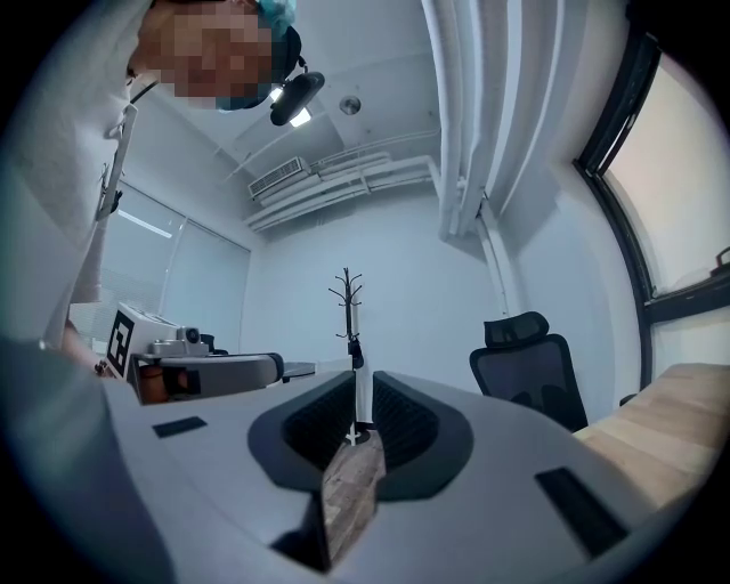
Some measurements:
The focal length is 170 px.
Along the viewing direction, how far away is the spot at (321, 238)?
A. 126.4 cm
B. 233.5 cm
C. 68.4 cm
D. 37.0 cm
B
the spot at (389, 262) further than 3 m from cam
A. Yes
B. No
B
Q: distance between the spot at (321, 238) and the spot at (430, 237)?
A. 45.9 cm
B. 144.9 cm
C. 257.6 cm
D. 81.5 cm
B
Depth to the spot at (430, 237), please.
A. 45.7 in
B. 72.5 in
B
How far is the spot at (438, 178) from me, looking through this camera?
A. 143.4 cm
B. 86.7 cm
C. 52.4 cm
A
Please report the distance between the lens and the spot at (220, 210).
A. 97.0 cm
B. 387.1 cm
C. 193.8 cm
C
